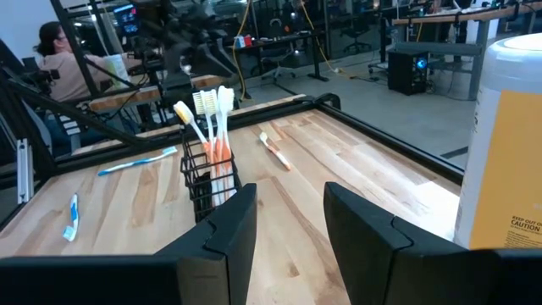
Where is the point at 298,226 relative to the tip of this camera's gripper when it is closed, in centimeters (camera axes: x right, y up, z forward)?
(2.9, -8.7, 26.7)

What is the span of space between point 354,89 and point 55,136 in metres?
3.293

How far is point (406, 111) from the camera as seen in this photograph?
9.092ft

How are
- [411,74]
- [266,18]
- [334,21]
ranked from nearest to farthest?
[411,74]
[266,18]
[334,21]

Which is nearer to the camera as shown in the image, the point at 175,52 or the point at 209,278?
the point at 209,278

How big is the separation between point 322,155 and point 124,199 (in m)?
0.390

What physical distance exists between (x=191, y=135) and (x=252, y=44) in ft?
10.744

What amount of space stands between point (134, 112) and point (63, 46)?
0.643 meters

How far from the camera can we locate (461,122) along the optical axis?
2.353 m

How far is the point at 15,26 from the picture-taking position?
10.217ft

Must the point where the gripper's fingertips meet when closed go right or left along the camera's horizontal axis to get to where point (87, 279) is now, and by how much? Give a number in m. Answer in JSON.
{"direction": "left", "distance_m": 0.034}

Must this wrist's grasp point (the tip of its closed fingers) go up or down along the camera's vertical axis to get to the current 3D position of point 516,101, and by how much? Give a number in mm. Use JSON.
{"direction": "up", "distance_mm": 53}

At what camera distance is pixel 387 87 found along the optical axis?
3555 millimetres

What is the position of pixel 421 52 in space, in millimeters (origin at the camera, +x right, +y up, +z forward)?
(1666, 1068, 2983)

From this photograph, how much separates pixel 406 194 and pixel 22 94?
0.787 metres

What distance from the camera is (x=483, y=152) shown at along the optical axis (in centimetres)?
22.5

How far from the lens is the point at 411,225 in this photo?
0.068 meters

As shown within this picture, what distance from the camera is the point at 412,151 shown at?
1.580 ft

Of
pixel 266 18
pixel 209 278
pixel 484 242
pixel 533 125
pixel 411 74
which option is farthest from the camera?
pixel 266 18

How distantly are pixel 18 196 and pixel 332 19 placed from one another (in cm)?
487.7

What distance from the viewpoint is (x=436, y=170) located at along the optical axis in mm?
433

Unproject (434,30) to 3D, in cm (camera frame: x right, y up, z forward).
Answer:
(190.1, 137.8, 313.5)

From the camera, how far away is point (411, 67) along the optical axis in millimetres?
3038

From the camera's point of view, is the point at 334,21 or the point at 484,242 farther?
the point at 334,21

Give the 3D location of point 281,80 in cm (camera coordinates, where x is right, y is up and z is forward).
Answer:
(21.8, 125.1, 494.9)

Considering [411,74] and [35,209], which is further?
[411,74]

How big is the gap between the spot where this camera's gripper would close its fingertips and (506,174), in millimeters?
208
